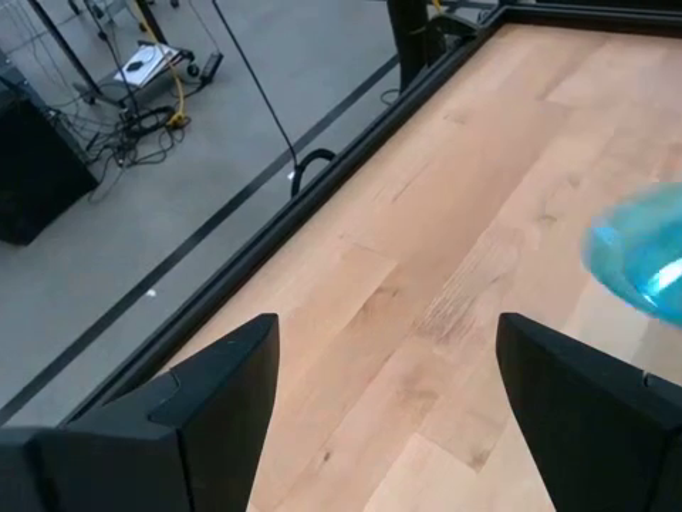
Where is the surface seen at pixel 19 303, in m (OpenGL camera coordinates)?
(-1.424, -0.211, -2.026)

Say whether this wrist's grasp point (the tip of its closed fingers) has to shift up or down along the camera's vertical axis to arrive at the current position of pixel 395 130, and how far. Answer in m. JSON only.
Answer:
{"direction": "up", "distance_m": 0.163}

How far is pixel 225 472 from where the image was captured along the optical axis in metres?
0.073

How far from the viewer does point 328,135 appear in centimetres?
221.8

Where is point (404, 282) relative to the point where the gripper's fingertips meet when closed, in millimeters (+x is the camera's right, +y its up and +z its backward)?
(42, -2, -280)

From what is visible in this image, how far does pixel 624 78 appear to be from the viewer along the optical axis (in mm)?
492

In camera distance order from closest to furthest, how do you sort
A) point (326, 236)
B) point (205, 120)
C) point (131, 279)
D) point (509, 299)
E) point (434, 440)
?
point (434, 440)
point (509, 299)
point (326, 236)
point (131, 279)
point (205, 120)

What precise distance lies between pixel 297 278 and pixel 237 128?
223.0 cm

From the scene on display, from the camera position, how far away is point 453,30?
1.985 ft

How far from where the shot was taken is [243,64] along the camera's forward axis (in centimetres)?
295.8

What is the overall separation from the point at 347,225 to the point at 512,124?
0.211 meters

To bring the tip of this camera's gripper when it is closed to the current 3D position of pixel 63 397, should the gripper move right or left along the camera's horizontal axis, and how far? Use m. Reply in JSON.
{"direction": "left", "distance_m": 0.990}

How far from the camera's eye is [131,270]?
6.455 feet

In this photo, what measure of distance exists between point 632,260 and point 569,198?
81mm

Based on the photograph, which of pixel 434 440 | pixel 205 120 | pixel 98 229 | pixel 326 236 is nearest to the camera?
pixel 434 440

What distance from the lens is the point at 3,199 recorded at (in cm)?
224.0

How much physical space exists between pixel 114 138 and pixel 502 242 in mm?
2805

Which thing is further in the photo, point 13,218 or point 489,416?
point 13,218

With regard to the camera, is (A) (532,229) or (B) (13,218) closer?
(A) (532,229)

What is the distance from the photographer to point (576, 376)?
7.5 cm

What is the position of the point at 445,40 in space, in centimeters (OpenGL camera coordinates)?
(14.1, 29.2, -62.3)

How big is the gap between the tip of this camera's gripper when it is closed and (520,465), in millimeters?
223

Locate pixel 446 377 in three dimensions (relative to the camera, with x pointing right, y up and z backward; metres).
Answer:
(0.075, -0.087, -0.326)

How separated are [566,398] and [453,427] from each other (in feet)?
0.800

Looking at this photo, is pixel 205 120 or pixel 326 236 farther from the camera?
pixel 205 120

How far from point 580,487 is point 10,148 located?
107.83 inches

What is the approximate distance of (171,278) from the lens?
1868mm
